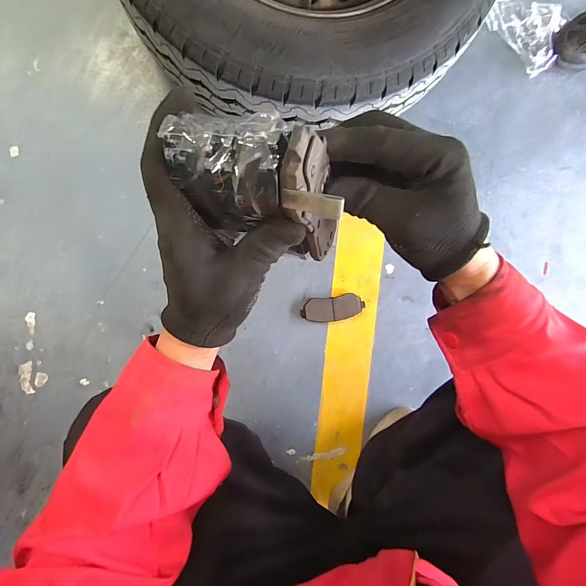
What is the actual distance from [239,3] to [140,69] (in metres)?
0.284

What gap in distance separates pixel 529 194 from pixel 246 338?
671mm

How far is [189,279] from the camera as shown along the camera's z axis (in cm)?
20.7

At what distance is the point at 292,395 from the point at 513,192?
2.091 feet

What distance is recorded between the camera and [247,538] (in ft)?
1.246

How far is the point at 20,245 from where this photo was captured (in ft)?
2.012

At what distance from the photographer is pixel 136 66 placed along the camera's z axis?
0.608 meters

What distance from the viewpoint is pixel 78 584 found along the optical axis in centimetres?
23.1

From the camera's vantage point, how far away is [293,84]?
45.9 centimetres

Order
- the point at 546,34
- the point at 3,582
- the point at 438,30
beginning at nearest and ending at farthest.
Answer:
the point at 3,582, the point at 438,30, the point at 546,34

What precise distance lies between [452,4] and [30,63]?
2.341 feet

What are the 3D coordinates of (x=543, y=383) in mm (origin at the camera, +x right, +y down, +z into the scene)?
(183, 66, 238)

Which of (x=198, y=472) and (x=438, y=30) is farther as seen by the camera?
(x=438, y=30)

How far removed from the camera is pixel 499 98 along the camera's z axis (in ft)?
2.259

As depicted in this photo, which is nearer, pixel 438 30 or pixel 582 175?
pixel 438 30

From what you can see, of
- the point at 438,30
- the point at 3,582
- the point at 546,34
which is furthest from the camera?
the point at 546,34

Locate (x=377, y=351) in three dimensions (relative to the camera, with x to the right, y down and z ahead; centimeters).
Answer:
(17.8, 12.3, 69.0)

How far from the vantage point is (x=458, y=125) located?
27.81 inches

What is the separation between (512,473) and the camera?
1.010 ft

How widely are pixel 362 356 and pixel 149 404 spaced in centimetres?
51.7

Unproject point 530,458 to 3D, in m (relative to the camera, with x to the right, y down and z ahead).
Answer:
(0.211, 0.147, 0.290)

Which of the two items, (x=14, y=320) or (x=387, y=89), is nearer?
(x=387, y=89)

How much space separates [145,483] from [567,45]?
102.4 cm
